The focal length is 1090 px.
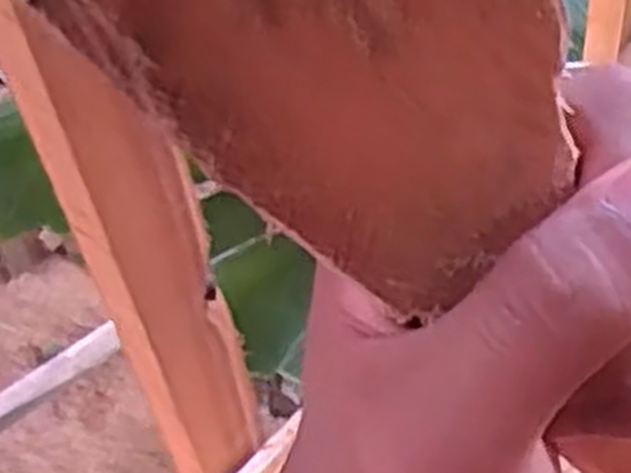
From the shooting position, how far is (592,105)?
0.16 m

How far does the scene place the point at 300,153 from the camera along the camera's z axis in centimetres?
13.6

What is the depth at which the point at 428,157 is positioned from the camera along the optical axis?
148mm

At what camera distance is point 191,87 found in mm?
123

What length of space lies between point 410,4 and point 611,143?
53mm

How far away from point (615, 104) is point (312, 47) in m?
0.06

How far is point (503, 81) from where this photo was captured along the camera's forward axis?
0.471 ft

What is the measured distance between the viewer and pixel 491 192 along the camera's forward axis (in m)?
0.16

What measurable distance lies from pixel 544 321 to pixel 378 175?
0.100 feet

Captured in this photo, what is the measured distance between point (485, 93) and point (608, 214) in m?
0.03

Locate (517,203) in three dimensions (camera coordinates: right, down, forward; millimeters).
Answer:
(31, -5, 161)

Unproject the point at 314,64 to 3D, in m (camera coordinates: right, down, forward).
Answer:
(0.000, -0.020, 0.128)

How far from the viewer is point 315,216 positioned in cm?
14.6

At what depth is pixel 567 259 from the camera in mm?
149

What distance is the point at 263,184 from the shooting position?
0.14 metres

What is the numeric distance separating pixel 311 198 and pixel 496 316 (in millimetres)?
33

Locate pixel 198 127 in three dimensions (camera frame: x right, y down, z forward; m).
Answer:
(-0.013, -0.012, 0.127)
